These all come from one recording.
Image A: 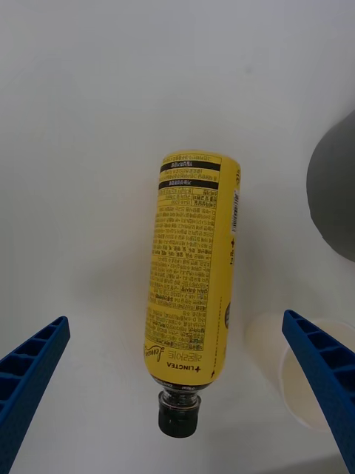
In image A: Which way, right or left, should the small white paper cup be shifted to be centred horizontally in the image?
Left.
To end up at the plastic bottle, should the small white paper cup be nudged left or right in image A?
Left.
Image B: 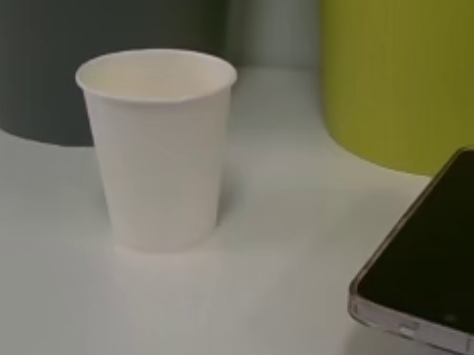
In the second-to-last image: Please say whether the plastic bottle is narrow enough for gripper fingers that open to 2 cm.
No.
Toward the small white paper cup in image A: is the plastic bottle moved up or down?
Down.
